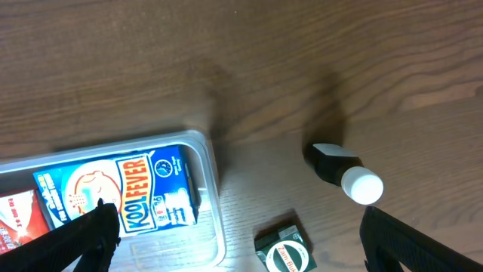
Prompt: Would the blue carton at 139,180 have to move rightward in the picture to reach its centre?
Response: yes

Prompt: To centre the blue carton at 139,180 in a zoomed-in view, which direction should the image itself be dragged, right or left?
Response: right

